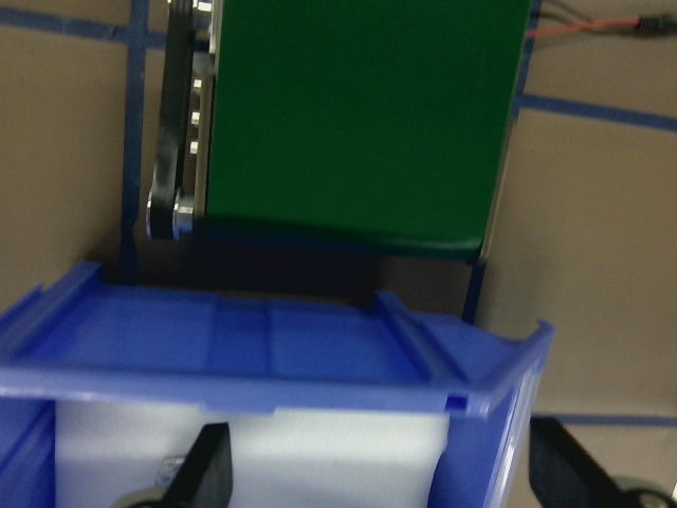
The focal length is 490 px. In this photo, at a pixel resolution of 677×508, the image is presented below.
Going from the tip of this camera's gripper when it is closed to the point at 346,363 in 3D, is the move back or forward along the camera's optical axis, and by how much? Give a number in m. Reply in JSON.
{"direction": "forward", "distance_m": 0.081}

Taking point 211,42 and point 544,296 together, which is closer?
point 211,42

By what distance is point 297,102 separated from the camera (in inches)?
9.30

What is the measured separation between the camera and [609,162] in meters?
0.347

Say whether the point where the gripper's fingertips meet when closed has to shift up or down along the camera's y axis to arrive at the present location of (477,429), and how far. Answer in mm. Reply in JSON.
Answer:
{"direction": "down", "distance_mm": 55}

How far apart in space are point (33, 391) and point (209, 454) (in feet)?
0.322

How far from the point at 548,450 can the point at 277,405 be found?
10.8 centimetres

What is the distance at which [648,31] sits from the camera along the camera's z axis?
12.90 inches

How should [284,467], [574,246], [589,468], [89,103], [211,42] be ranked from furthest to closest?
[574,246]
[284,467]
[89,103]
[211,42]
[589,468]

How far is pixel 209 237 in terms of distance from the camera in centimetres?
25.2

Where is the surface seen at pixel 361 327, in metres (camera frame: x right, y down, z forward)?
(0.012, 0.044, 0.292)

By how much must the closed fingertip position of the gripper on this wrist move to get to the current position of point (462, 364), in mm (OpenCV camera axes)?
(47, -4, 79)

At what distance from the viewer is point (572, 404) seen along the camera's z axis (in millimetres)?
396

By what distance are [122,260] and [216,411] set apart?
6.13 inches

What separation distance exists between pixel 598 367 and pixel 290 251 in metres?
0.263

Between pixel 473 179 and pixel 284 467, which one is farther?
pixel 284 467

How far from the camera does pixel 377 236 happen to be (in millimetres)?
261

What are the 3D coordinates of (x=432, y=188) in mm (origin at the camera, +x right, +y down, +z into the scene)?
(48, -34, 259)

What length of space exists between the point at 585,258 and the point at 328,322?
8.02 inches

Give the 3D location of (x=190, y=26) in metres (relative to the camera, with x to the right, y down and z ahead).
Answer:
(-0.073, -0.111, 0.241)

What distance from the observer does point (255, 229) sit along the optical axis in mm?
251

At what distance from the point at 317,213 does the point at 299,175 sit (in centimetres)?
2.1

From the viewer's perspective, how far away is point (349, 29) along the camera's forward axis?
0.232m

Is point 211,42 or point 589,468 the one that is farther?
point 211,42

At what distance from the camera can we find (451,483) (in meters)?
0.339

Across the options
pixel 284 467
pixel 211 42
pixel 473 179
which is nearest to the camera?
pixel 211 42

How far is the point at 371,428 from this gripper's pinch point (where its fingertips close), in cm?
18.8
